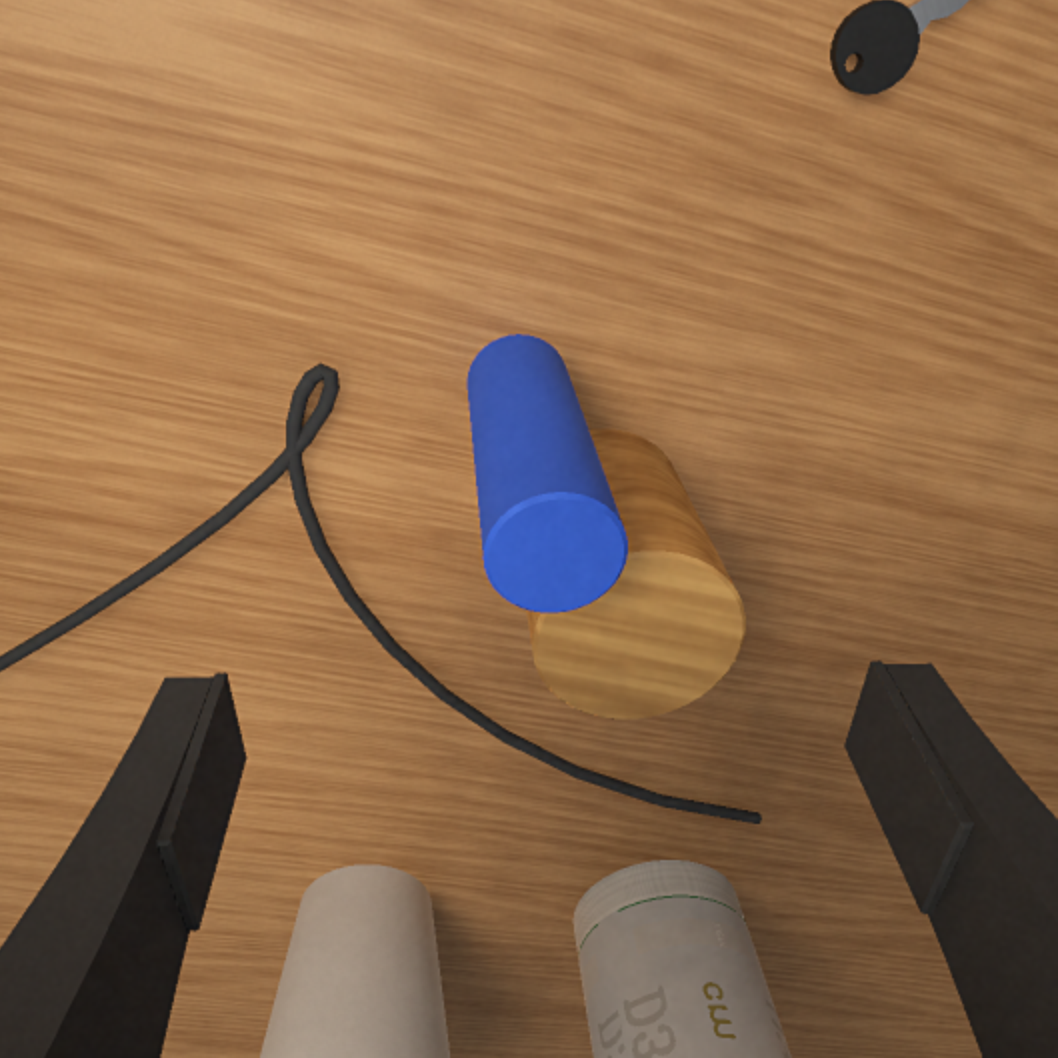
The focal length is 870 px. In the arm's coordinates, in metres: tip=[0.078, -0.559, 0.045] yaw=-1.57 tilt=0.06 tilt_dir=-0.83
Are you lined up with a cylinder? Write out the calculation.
Cylinder: at (539, 481)
Where the gripper would land: (523, 554)
Offset right in the picture ≈ 0.003 m
Offset up in the picture ≈ 0.012 m
Picture right, in the arm's axes = (cos(yaw), sin(yaw)) = (cos(-1.57), sin(-1.57)) = (0.001, -1.000)
Picture up, in the arm's axes = (-sin(yaw), cos(yaw)) = (1.000, 0.001)
Move = offset right × picture right + offset up × picture up = 0.003 × (0.001, -1.000) + 0.012 × (1.000, 0.001) = (0.012, -0.003) m
New position = tip + move = (0.078, -0.559) + (0.012, -0.003) = (0.090, -0.562) m
Distance to move = √(0.012² + (-0.003)²) = 0.012 m
Lined up (within 0.02 m)? 0.012 < 0.02, so yes
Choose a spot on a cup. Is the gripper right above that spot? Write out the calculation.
Cup: at (361, 973)
Where the gripper would land: (523, 554)
Offset right in the picture ≈ -0.047 m
Offset up in the picture ≈ -0.186 m
Picture right, in the arm's axes = (cos(yaw), sin(yaw)) = (cos(-1.57), sin(-1.57)) = (0.001, -1.000)
Picture up, in the arm's axes = (-sin(yaw), cos(yaw)) = (1.000, 0.001)
Move = offset right × picture right + offset up × picture up = -0.047 × (0.001, -1.000) + (-0.186) × (1.000, 0.001) = (-0.186, 0.047) m
New position = tip + move = (0.078, -0.559) + (-0.186, 0.047) = (-0.108, -0.512) m
Distance to move = √((-0.186)² + 0.047²) = 0.192 m
Lined up (within 0.02 m)? 0.192 ≥ 0.02, so no
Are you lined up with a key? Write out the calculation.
Key: at (901, 25)
Where the gripper would land: (523, 554)
Offset right in the picture ≈ 0.088 m
Offset up in the picture ≈ 0.080 m
Picture right, in the arm's axes = (cos(yaw), sin(yaw)) = (cos(-1.57), sin(-1.57)) = (0.001, -1.000)
Picture up, in the arm's axes = (-sin(yaw), cos(yaw)) = (1.000, 0.001)
Move = offset right × picture right + offset up × picture up = 0.088 × (0.001, -1.000) + 0.080 × (1.000, 0.001) = (0.080, -0.088) m
New position = tip + move = (0.078, -0.559) + (0.080, -0.088) = (0.158, -0.647) m
Distance to move = √(0.080² + (-0.088)²) = 0.119 m
Lined up (within 0.02 m)? 0.119 ≥ 0.02, so no
